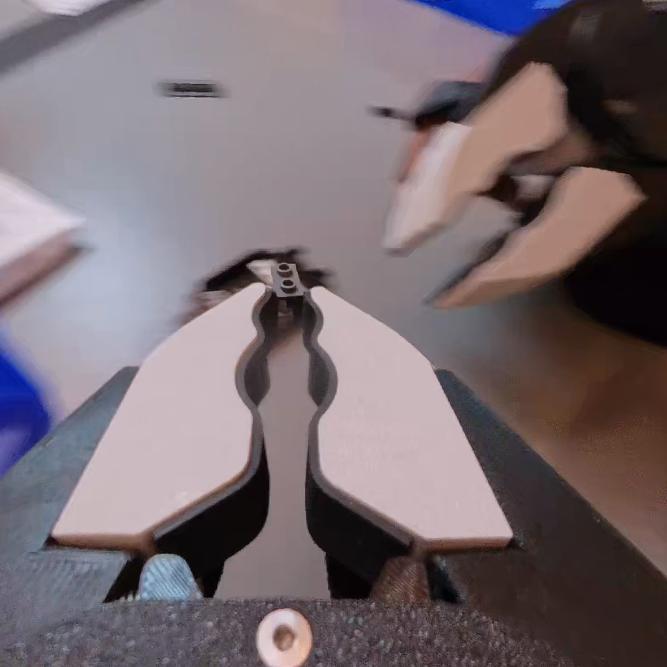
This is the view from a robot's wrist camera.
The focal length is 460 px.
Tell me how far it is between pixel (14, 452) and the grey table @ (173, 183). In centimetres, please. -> 21.7
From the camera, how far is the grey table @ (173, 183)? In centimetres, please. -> 30.8
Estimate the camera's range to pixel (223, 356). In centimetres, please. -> 9.5
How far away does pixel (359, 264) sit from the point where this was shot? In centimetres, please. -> 30.7
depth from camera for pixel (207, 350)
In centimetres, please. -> 9.6
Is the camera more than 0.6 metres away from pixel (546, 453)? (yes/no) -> No
